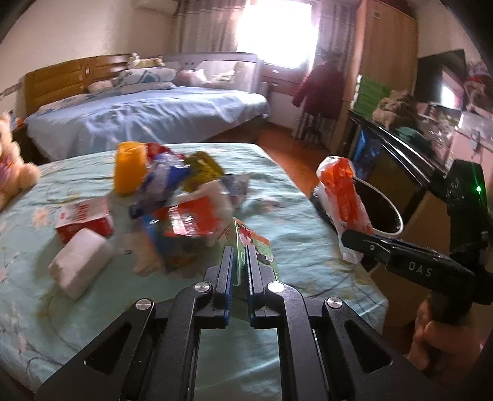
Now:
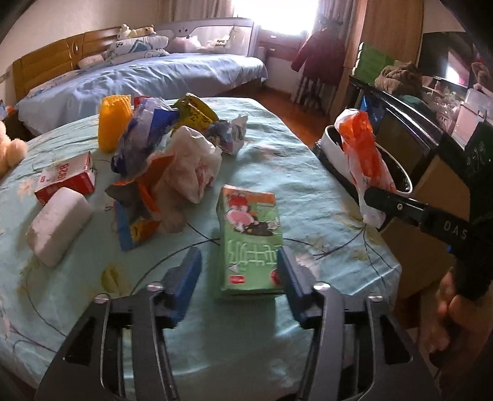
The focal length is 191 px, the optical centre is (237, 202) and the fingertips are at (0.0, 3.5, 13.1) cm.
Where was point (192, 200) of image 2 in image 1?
[203, 252]
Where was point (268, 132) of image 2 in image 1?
[269, 182]
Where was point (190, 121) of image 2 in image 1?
[200, 177]
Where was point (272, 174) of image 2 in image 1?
[272, 226]
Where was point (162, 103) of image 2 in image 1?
[176, 160]
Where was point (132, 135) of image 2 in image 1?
[149, 188]
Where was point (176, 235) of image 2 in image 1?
[190, 280]
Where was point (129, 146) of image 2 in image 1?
[146, 197]
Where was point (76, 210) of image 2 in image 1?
[99, 253]
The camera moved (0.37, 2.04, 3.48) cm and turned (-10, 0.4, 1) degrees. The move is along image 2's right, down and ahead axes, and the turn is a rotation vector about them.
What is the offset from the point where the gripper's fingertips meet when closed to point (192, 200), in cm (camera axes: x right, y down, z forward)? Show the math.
In image 1: (203, 252)
Lens distortion: too large to triangulate
Depth ≈ 17.3 cm
Right of the camera = (x − centre x) × depth ÷ focal length = (192 − 237) × 17.3 ÷ 191 = -4.1 cm
Down from the camera = (y − centre y) × depth ÷ focal length = (200 − 202) × 17.3 ÷ 191 = -0.2 cm
From the fingertips = (right, down, depth) − fingertips = (-4.1, -0.2, 17.3) − (0.0, 3.5, 13.1) = (-4.1, -3.7, 4.2) cm
Between the fingers? no
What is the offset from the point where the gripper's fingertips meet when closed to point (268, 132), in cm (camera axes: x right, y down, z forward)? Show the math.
In image 1: (269, 182)
Lens distortion: too large to triangulate
Depth ≈ 31.7 cm
Right of the camera ≈ 5.4 cm
Down from the camera ≈ -12.4 cm
From the fingertips = (right, down, depth) − fingertips = (5.4, -12.4, 31.7) − (0.0, 3.5, 13.1) = (5.4, -15.9, 18.6) cm
Between the fingers? no
